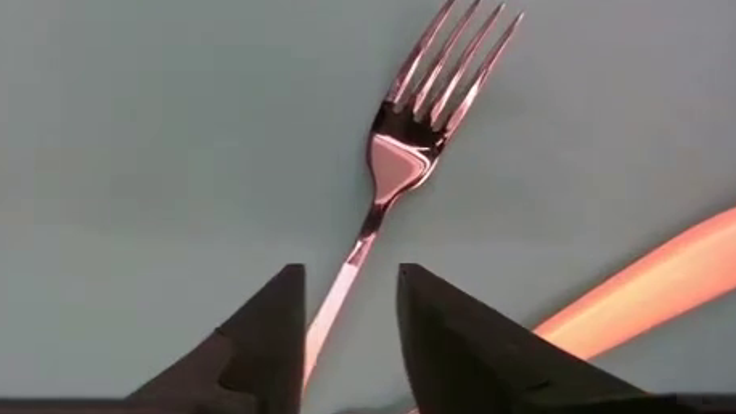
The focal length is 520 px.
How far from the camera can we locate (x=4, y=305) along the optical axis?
0.16 m

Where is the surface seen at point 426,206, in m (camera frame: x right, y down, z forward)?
(0.017, 0.000, 0.157)

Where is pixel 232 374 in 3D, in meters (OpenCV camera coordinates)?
(-0.016, 0.020, 0.061)

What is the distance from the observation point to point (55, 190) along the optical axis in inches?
5.83

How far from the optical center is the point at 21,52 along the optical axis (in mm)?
135

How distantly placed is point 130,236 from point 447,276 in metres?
0.10

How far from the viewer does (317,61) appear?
14.2 centimetres

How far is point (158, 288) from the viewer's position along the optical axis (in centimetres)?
16.0

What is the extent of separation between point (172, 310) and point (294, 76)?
84mm

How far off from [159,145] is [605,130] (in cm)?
12.7

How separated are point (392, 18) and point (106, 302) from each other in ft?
0.40

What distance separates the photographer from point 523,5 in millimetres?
142

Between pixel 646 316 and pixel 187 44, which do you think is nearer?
pixel 187 44

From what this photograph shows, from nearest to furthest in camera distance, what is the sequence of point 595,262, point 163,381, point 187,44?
point 163,381, point 187,44, point 595,262

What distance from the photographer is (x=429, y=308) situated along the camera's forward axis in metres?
0.09

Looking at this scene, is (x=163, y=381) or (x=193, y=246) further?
(x=193, y=246)

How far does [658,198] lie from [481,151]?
0.05 metres

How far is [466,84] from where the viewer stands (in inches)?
5.78

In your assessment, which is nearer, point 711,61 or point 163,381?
point 163,381

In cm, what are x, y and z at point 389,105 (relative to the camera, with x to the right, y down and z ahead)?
(0.6, -2.8, 14.7)

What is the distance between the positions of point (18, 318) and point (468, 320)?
0.15 metres

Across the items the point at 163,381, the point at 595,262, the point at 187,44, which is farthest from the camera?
the point at 595,262

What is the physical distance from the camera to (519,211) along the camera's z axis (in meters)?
0.16
